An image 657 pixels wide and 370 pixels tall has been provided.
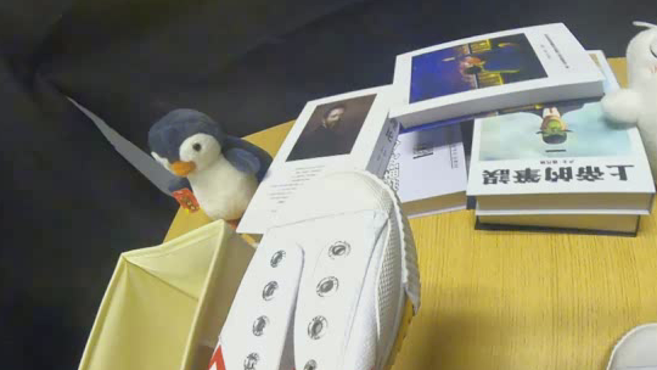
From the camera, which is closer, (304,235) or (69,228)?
(304,235)

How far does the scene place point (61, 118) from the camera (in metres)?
0.944

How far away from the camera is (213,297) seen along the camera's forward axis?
290 mm

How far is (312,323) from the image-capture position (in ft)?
0.410

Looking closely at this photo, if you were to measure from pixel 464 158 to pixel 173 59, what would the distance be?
67.9 centimetres

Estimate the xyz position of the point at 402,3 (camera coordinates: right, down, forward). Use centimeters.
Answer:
(11.6, -36.0, 60.4)

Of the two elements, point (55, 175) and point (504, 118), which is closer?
point (504, 118)

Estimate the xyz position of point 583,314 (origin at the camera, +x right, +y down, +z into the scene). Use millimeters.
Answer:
(219, 114, 274)

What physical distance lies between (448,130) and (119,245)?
3.160ft

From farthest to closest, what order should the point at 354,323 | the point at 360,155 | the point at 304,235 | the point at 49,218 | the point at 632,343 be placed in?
the point at 49,218 → the point at 360,155 → the point at 632,343 → the point at 304,235 → the point at 354,323

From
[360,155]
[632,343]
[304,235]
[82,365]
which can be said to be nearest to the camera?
[304,235]

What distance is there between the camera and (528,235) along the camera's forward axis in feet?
1.169

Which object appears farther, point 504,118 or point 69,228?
point 69,228

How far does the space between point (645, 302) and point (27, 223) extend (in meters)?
1.191

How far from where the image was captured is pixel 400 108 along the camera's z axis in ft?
1.463

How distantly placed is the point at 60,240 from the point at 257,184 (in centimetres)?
69.4

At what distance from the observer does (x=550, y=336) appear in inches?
10.94

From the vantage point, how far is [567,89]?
13.55 inches

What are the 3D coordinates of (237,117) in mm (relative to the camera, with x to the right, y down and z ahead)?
(-211, -190, 923)

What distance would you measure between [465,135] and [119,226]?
3.215 ft

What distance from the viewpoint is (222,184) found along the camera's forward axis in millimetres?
556

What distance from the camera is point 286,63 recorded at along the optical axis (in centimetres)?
77.2

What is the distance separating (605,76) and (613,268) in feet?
0.780
